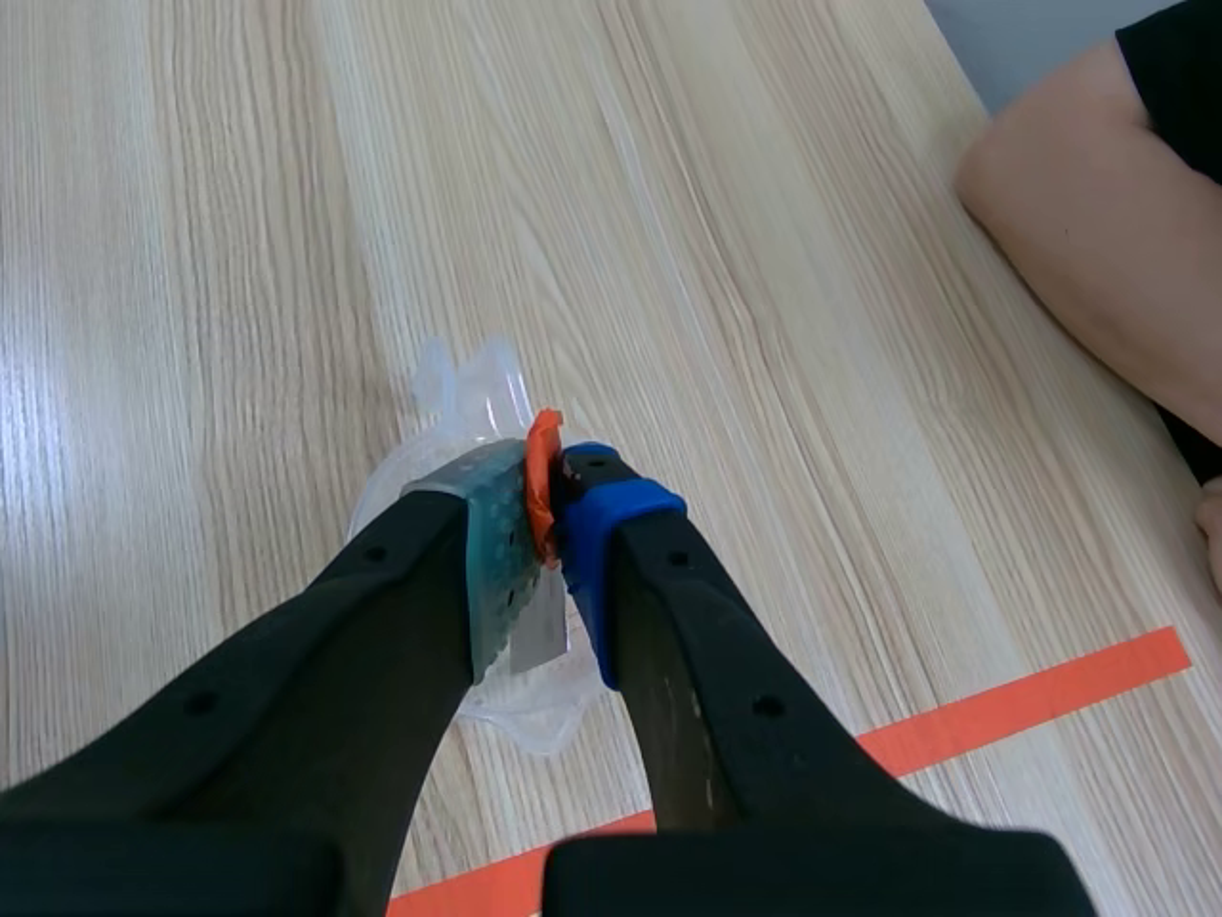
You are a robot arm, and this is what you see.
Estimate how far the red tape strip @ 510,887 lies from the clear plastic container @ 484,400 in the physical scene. 193 millimeters.
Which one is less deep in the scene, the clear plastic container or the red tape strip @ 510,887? The red tape strip.
